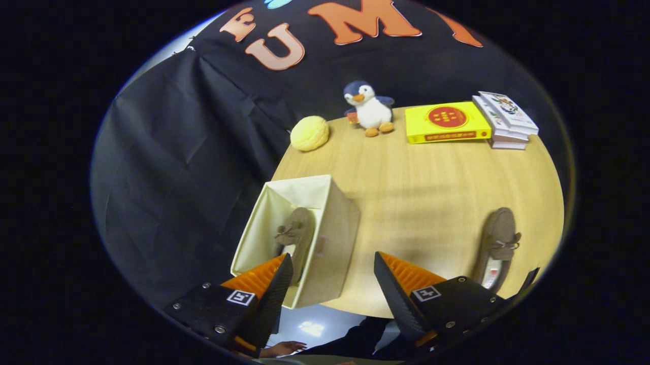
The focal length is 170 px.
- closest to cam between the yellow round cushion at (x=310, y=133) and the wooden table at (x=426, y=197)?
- Looks like the wooden table.
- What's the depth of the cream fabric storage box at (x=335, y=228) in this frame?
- That's 28.2 cm.
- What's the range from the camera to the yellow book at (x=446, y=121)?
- Maybe 36.2 cm.
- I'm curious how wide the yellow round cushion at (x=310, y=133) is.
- About 15.0 cm, judging by the image.
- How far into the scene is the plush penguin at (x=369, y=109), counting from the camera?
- The depth is 47.8 cm.
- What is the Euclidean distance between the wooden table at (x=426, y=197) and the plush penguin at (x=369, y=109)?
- I'd say 36.4 cm.
